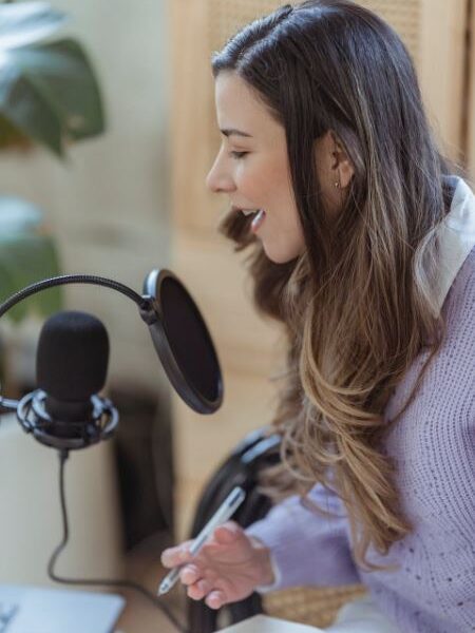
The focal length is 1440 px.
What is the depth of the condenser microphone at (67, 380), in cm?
132.8
